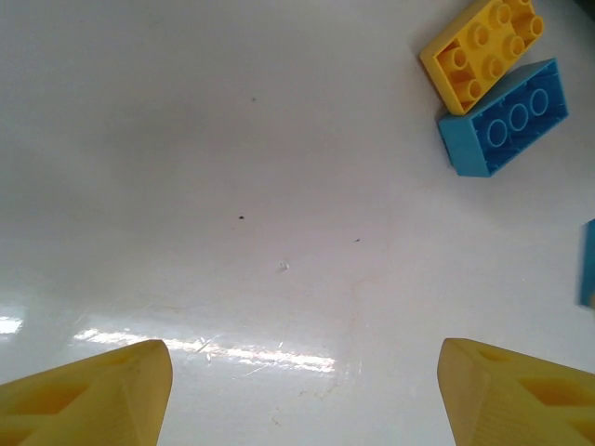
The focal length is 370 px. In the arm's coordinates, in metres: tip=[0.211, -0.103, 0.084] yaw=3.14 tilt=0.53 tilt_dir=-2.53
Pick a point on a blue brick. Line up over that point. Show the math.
Blue brick: at (523, 106)
Going straight down, the gripper lands at: (233, 282)
Error right in the image ≈ 0.139 m
Error up in the image ≈ 0.076 m
Image right, in the arm's axes = (cos(yaw), sin(yaw)) = (cos(3.14), sin(3.14)) = (-1.000, 0.002)
Image up, in the arm's axes = (-sin(yaw), cos(yaw)) = (-0.002, -1.000)
Move = error right × image right + error up × image up = 0.139 × (-1.000, 0.002) + 0.076 × (-0.002, -1.000) = (-0.139, -0.076) m
New position = tip + move = (0.211, -0.103) + (-0.139, -0.076) = (0.072, -0.179) m
Distance to move = √((-0.139)² + (-0.076)²) = 0.158 m
Lined up to begin with (within 0.02 m)? 0.158 ≥ 0.02, so no
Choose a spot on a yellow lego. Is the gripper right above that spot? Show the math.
Yellow lego: at (486, 39)
Going straight down, the gripper lands at: (233, 282)
Error right in the image ≈ 0.113 m
Error up in the image ≈ 0.104 m
Image right, in the arm's axes = (cos(yaw), sin(yaw)) = (cos(3.14), sin(3.14)) = (-1.000, 0.002)
Image up, in the arm's axes = (-sin(yaw), cos(yaw)) = (-0.002, -1.000)
Move = error right × image right + error up × image up = 0.113 × (-1.000, 0.002) + 0.104 × (-0.002, -1.000) = (-0.113, -0.104) m
New position = tip + move = (0.211, -0.103) + (-0.113, -0.104) = (0.098, -0.207) m
Distance to move = √((-0.113)² + (-0.104)²) = 0.154 m
Lined up (within 0.02 m)? 0.154 ≥ 0.02, so no
